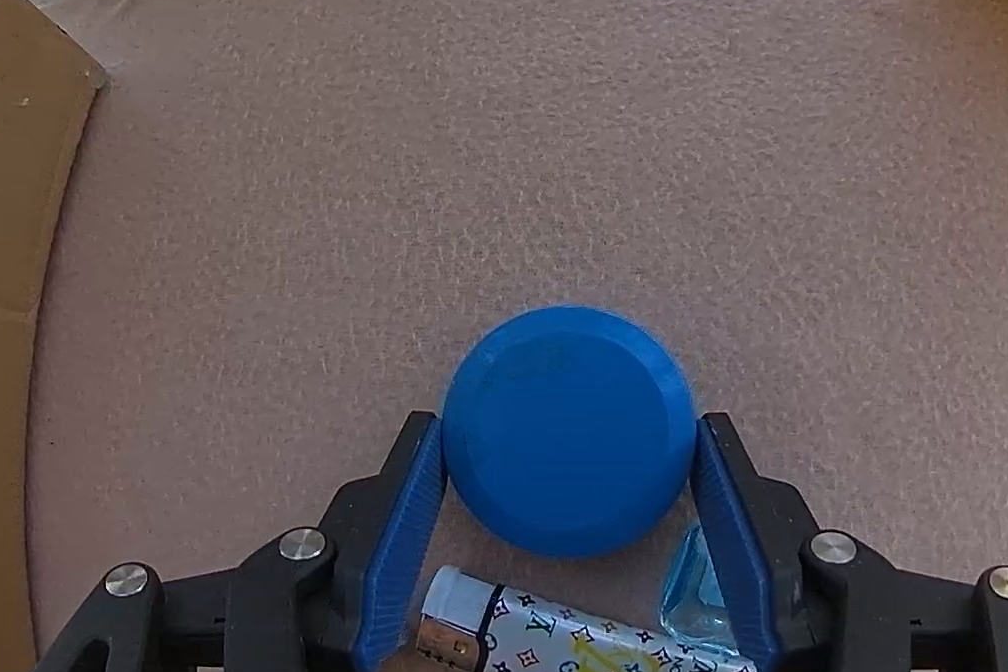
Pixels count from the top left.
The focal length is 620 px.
> Facing the lens head-on, would the small blue bottle at (693,613) be off to your left or right?
left
> Which has less clearance from the photo's bottom edge, the small blue bottle at (693,613) or the blue lid?
the small blue bottle
> To centre the small blue bottle at (693,613) in the photo, should the camera be panned left or right?
right
